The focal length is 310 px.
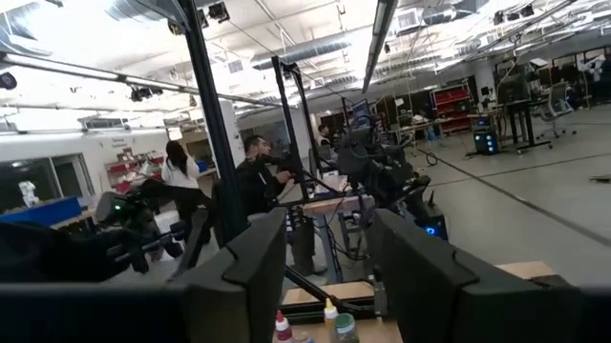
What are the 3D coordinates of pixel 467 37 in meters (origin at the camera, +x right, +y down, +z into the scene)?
(2.841, -2.304, 5.370)

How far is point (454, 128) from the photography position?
5739 millimetres

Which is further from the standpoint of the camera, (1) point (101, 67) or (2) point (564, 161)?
(2) point (564, 161)

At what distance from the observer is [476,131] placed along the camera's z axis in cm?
581.0

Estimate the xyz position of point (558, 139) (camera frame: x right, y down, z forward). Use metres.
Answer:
(4.687, -0.554, 5.681)

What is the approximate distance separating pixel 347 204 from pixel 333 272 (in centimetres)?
49.9

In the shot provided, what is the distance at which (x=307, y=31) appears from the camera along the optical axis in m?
4.701

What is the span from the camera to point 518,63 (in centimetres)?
543.2

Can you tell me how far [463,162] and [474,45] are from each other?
2125 mm

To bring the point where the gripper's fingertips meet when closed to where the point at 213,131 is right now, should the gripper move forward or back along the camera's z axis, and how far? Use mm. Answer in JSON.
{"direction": "forward", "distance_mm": 681}

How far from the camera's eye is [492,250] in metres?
2.655

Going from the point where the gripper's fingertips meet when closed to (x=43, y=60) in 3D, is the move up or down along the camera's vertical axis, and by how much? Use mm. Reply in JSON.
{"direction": "up", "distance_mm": 1022}

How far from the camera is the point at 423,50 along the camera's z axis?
18.208 feet

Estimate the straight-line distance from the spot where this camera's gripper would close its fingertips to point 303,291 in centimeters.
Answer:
96.7

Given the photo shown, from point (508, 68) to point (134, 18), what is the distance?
5.877 meters

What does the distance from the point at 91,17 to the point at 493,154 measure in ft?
20.760

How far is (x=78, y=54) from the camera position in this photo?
3.405m

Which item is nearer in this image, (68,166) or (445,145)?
(68,166)

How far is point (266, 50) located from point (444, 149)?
3767mm

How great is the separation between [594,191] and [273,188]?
3.484 metres

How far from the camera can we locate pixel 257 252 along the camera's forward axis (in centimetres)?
7.2

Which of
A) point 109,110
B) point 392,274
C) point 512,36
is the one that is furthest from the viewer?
point 512,36

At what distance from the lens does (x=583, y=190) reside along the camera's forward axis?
3.400 m

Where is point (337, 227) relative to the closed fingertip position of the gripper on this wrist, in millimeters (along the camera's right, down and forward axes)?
(303, 527, 2831)

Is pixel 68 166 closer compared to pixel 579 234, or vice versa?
pixel 579 234

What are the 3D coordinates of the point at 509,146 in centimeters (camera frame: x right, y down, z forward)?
(393.6, -44.9, 591.5)

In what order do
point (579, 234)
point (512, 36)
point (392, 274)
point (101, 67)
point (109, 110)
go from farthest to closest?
point (512, 36)
point (109, 110)
point (101, 67)
point (579, 234)
point (392, 274)
